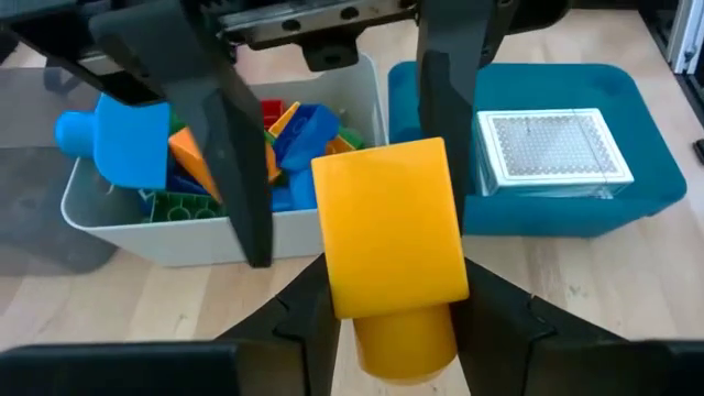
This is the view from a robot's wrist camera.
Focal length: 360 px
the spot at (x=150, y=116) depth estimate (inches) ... 8.5
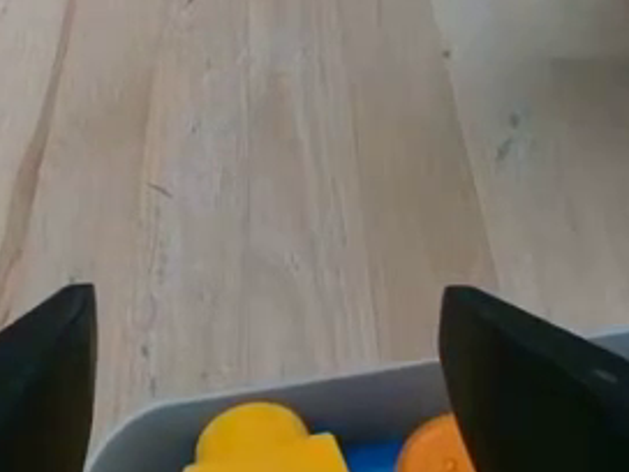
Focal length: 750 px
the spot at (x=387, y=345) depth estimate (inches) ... 10.8
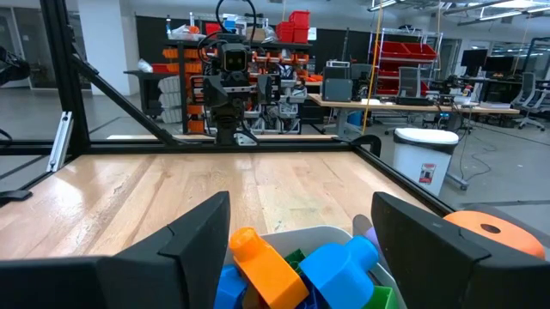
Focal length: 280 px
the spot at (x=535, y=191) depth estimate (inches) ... 102.4
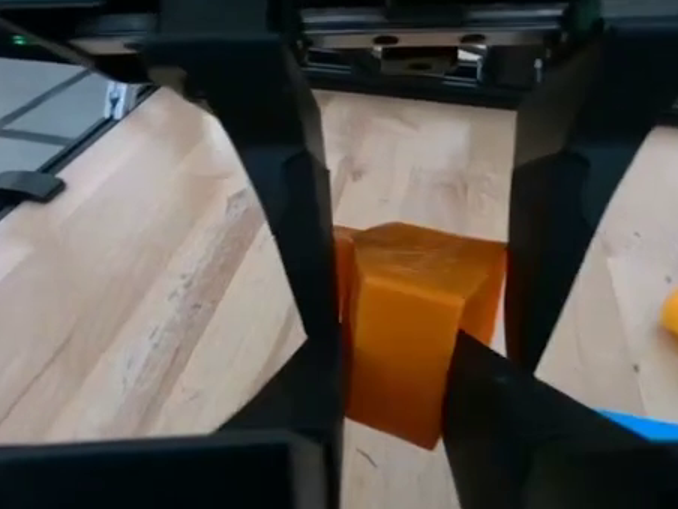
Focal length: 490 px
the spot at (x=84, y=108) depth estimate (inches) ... 18.6
